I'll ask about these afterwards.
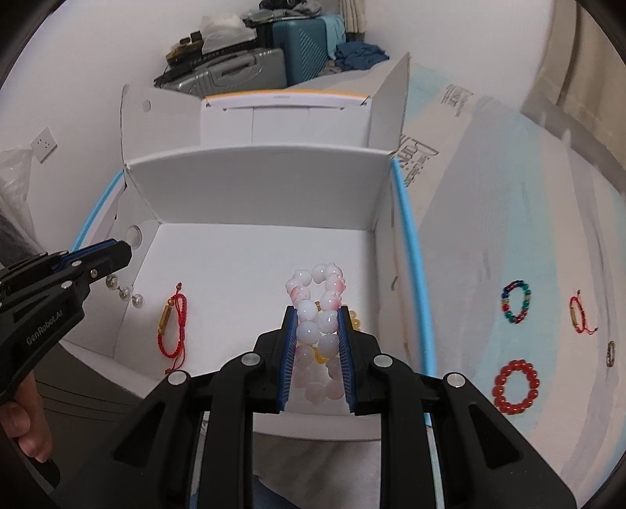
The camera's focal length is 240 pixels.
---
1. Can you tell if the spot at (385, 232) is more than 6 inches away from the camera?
Yes.
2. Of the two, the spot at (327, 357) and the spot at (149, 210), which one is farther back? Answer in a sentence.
Checking the spot at (327, 357) against the spot at (149, 210), the farther from the camera turns out to be the spot at (149, 210).
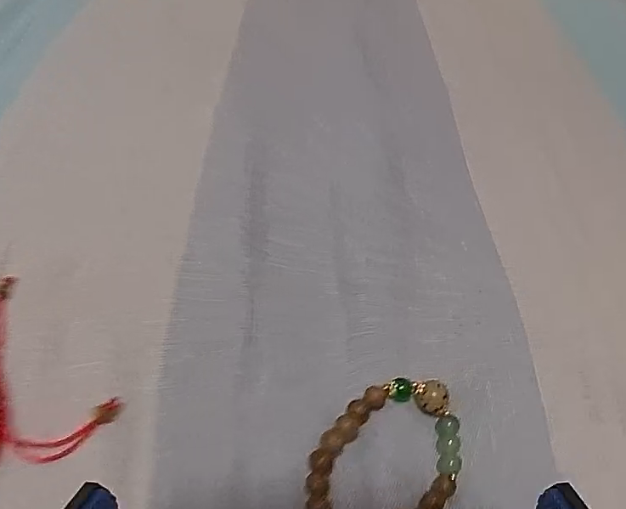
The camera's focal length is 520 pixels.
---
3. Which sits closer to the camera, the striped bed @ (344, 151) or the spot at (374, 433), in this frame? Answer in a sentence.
Of the two, the striped bed @ (344, 151) and the spot at (374, 433), the one nearest the camera is the spot at (374, 433).
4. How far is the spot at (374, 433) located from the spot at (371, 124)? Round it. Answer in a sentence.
The distance separating the spot at (374, 433) and the spot at (371, 124) is roughly 7 inches.
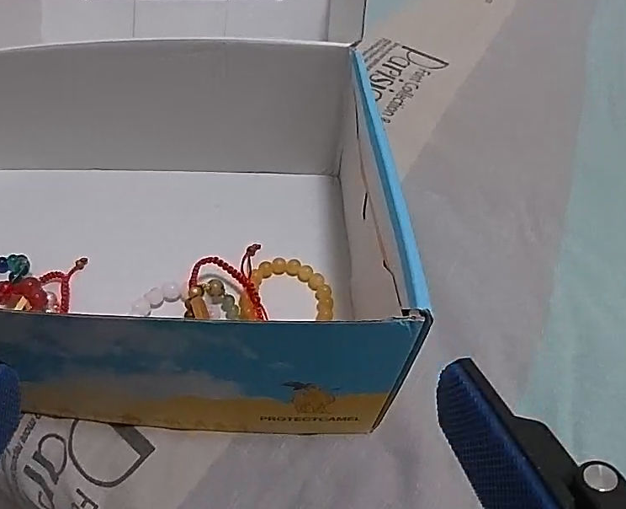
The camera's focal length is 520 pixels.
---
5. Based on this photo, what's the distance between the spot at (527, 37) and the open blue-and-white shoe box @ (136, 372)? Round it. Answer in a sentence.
The segment joining the spot at (527, 37) and the open blue-and-white shoe box @ (136, 372) has a length of 30 inches.
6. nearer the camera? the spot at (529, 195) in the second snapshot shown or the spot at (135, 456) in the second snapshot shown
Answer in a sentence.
From the camera's viewpoint, the closer of the spot at (529, 195) in the second snapshot shown and the spot at (135, 456) in the second snapshot shown is the spot at (135, 456) in the second snapshot shown.
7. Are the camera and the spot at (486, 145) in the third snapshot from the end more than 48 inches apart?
No.
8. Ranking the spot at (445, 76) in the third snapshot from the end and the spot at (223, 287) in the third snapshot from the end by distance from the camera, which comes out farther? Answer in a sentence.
Of the spot at (445, 76) in the third snapshot from the end and the spot at (223, 287) in the third snapshot from the end, the camera is farther from the spot at (445, 76) in the third snapshot from the end.
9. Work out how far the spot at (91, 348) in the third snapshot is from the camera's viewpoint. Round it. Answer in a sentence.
As far as I can tell, the spot at (91, 348) in the third snapshot is 8 inches from the camera.
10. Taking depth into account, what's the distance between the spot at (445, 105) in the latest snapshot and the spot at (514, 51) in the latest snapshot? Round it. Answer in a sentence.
distance from the spot at (445, 105) in the latest snapshot to the spot at (514, 51) in the latest snapshot is roughly 9 inches
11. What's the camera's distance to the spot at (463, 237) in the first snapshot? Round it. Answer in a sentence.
The spot at (463, 237) in the first snapshot sits 12 inches from the camera.
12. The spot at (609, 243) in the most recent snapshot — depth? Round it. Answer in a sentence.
Along the camera's viewing axis, the spot at (609, 243) in the most recent snapshot is 16 inches out.
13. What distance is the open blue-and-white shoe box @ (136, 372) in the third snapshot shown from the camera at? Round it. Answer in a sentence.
As far as I can tell, the open blue-and-white shoe box @ (136, 372) in the third snapshot shown is 9 inches from the camera.
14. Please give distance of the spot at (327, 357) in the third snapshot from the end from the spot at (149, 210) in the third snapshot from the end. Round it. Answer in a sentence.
The actual distance between the spot at (327, 357) in the third snapshot from the end and the spot at (149, 210) in the third snapshot from the end is close to 13 inches.
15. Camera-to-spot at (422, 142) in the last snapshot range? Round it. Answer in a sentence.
The photo places the spot at (422, 142) in the last snapshot at a depth of 19 inches.
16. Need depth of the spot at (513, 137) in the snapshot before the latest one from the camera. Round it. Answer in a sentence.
The range from the camera to the spot at (513, 137) in the snapshot before the latest one is 11 inches.
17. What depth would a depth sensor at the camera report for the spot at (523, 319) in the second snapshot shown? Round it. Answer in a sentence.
The camera is separated from the spot at (523, 319) in the second snapshot shown by 8 inches.
